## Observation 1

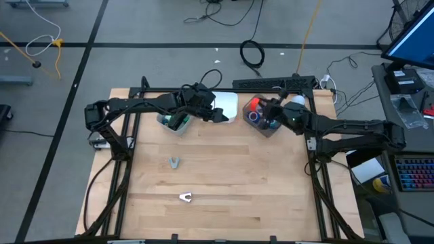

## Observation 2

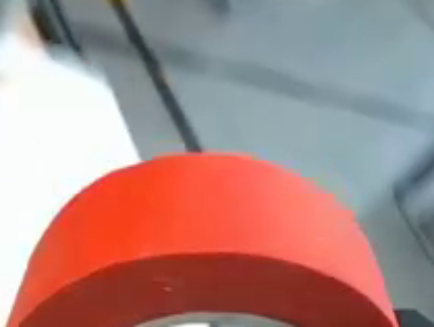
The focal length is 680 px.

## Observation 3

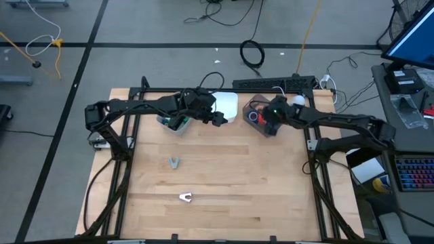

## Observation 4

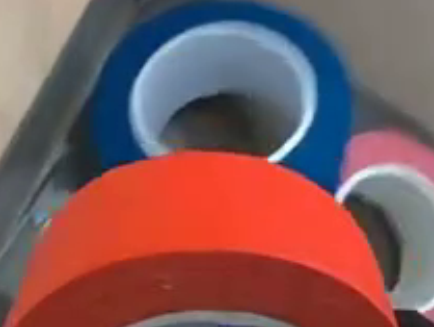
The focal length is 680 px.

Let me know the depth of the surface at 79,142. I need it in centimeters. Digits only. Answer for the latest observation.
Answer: 18.5
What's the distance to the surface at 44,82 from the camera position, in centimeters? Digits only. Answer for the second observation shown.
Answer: 39.5
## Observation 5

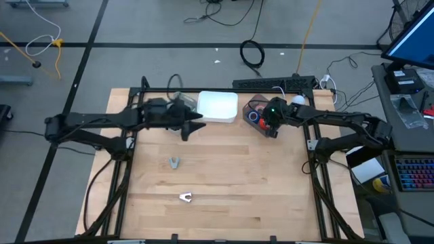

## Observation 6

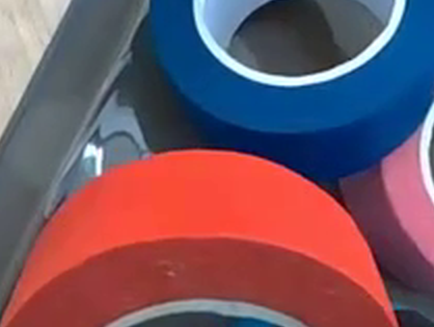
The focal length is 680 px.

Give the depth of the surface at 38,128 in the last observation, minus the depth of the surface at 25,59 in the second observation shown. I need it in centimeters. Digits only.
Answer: -23.0
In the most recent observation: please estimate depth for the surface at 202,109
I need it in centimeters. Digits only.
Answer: 13.1
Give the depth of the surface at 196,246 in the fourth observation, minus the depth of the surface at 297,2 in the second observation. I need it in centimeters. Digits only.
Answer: -351.5
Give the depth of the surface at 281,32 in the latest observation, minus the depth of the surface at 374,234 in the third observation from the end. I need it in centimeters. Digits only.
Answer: -2.6
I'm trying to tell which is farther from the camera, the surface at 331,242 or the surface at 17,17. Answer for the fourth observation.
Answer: surface at 17,17
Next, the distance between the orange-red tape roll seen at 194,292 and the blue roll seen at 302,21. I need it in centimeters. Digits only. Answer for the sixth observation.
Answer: 10.3
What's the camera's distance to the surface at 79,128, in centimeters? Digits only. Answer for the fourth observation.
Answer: 18.6
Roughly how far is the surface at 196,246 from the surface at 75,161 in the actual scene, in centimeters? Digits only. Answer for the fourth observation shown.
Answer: 10.8
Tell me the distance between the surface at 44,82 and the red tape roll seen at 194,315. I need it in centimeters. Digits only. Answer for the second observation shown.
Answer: 33.0
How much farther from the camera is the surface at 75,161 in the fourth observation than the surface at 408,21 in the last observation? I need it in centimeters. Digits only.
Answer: 5.5
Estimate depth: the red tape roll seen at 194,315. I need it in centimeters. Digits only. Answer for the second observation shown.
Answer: 8.5
